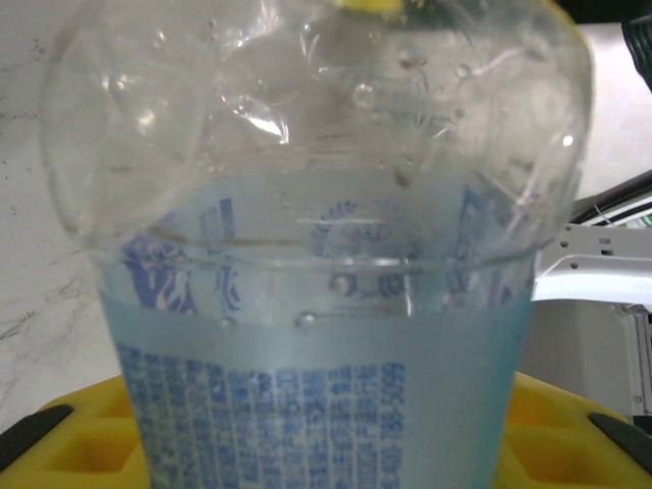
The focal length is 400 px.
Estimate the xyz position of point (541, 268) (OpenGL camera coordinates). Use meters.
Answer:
(0.167, -0.020, -0.305)

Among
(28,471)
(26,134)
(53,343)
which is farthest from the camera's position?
(26,134)

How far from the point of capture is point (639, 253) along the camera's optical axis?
29.5 cm

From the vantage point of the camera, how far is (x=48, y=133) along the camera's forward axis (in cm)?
30.8

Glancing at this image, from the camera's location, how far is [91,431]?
0.192 feet

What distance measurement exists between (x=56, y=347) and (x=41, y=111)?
18.8cm

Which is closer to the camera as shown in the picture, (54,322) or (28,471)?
(28,471)

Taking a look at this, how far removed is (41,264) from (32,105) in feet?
0.44

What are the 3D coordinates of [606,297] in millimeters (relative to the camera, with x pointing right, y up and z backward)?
(224, -44, -313)

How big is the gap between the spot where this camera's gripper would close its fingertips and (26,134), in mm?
329

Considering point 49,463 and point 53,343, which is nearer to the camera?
point 49,463

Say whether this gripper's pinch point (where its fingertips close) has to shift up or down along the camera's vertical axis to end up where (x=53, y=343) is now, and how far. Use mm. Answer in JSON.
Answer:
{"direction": "down", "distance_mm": 38}

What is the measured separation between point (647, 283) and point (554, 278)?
6.5cm

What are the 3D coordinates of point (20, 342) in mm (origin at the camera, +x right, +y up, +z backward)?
(-196, -65, -255)

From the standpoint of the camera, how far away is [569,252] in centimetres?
30.2

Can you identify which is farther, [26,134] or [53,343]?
[26,134]

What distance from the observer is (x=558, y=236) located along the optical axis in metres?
0.31

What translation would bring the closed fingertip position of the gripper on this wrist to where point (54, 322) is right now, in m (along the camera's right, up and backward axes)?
(-0.185, -0.024, -0.173)

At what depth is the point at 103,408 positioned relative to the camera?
6.4 cm

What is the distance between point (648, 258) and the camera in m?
0.29

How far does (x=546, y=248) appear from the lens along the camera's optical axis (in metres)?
0.31

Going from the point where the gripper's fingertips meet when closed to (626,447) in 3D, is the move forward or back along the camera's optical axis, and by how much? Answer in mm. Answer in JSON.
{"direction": "back", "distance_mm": 40}

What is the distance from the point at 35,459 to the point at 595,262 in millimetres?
343

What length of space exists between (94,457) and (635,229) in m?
0.38

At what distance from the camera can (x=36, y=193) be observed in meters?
0.29

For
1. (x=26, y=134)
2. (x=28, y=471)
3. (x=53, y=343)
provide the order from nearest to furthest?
(x=28, y=471) < (x=53, y=343) < (x=26, y=134)

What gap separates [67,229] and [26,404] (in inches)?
4.75
